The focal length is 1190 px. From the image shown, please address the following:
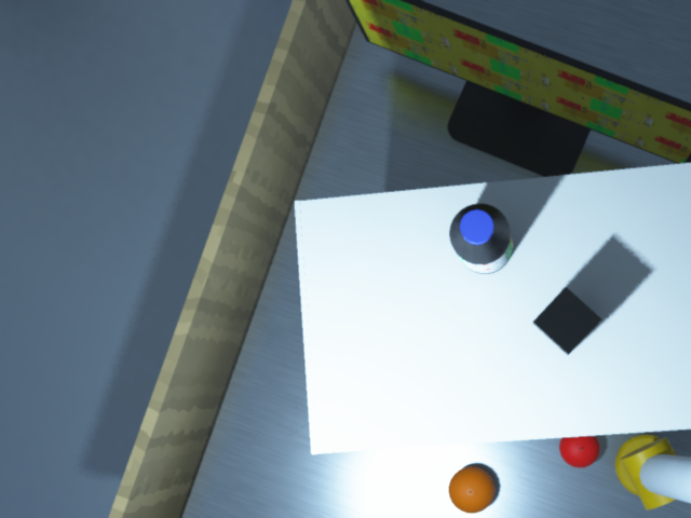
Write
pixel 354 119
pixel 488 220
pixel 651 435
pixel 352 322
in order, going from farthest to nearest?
1. pixel 354 119
2. pixel 651 435
3. pixel 352 322
4. pixel 488 220

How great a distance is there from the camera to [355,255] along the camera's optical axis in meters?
1.275

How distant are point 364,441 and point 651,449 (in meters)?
0.596

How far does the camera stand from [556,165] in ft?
6.346

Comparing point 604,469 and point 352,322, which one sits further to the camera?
point 604,469

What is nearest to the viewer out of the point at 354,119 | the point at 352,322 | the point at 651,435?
the point at 352,322

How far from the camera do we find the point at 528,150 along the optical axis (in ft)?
6.379

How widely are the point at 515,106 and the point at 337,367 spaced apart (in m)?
0.831

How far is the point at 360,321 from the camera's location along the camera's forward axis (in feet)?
4.159

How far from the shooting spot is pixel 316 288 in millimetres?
1279

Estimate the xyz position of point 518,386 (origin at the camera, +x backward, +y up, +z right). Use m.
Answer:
(-1.234, -0.133, 0.180)

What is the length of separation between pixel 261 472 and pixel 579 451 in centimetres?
52.1

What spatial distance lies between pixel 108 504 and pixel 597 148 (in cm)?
154.1

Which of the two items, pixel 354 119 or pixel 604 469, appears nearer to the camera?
pixel 604 469

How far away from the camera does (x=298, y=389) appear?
1977mm

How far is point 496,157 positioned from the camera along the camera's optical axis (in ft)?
6.424

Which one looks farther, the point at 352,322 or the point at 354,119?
the point at 354,119

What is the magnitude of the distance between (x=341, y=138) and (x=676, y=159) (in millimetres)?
552

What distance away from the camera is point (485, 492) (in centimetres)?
185.1

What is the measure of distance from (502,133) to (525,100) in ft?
0.384

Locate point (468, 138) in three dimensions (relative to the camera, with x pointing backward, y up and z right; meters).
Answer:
(-1.962, 0.199, 0.202)

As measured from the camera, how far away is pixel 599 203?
123.9cm

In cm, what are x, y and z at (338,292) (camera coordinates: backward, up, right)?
(-127.4, -3.6, -0.8)
